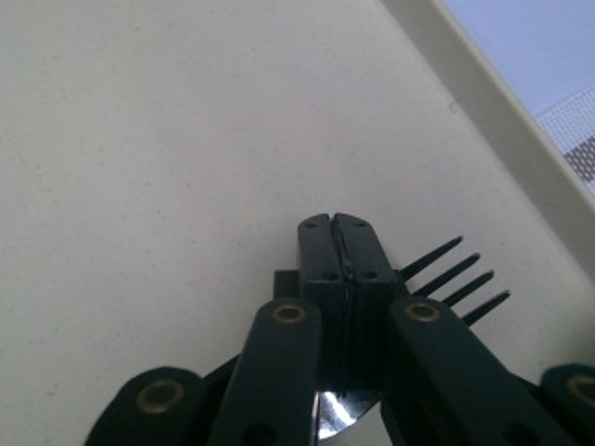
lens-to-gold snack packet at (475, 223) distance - Not in view.
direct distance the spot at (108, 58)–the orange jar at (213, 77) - Not visible.
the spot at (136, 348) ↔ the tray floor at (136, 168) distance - 2.0 in.
